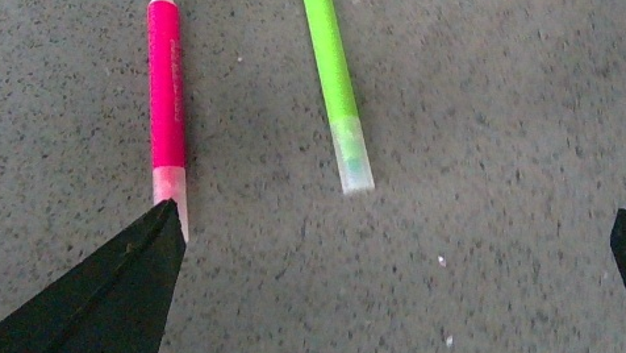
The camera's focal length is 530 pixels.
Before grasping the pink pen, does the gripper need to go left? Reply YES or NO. YES.
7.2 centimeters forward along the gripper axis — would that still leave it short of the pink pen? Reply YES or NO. YES.
